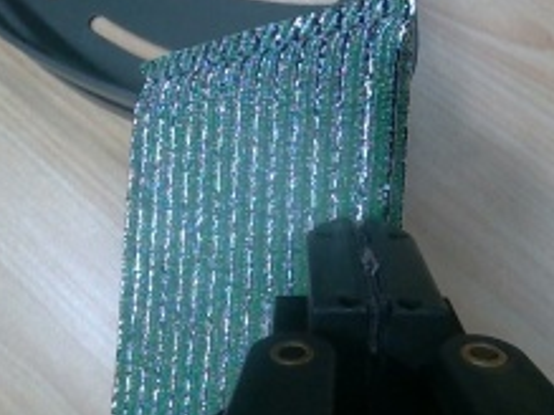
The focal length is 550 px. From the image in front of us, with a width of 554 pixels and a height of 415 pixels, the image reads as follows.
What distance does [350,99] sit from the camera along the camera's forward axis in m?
0.134

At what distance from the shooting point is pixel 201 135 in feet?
0.549

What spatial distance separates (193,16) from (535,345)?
192 millimetres

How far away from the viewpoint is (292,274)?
140 millimetres

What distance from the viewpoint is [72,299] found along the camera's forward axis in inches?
8.92

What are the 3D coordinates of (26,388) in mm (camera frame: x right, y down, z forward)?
(-101, 74, 222)

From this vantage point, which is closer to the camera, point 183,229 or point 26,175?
point 183,229

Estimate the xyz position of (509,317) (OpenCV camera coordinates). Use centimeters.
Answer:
(8.7, 4.1, 19.9)

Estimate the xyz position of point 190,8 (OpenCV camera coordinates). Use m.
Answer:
(-0.037, -0.085, 0.244)

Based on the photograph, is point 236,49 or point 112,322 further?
point 112,322

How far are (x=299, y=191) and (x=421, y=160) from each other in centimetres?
9.0

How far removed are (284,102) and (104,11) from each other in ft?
0.456

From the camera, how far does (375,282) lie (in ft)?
0.290

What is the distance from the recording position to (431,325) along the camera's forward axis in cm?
7.6

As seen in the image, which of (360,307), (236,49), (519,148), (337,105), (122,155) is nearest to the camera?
(360,307)

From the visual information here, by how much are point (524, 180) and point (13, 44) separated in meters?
0.212

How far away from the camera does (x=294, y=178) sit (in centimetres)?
14.4

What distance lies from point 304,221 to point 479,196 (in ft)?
0.328

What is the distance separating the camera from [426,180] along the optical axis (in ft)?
0.703

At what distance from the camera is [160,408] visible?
0.163m

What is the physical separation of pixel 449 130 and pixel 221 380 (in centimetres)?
13.2

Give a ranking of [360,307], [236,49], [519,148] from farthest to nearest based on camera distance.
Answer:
[519,148]
[236,49]
[360,307]

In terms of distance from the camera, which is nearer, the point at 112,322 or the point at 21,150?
the point at 112,322
